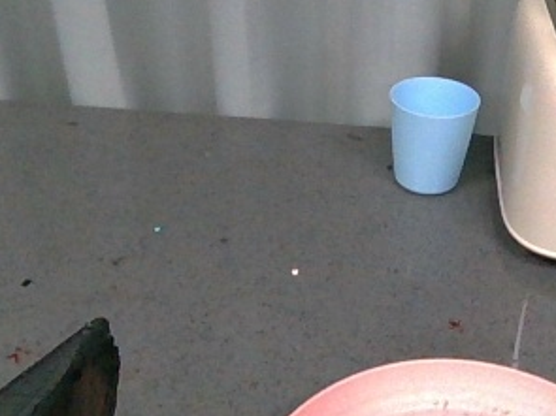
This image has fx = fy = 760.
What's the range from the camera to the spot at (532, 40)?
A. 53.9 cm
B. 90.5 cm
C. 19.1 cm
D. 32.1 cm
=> A
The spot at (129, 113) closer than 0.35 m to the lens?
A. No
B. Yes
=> A
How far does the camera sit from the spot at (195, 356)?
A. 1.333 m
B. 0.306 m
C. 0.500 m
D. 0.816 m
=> C
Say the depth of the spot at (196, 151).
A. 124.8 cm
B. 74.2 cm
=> B
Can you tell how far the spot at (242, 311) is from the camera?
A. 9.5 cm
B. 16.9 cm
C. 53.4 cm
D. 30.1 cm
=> C
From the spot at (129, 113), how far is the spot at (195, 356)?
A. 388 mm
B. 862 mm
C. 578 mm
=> A
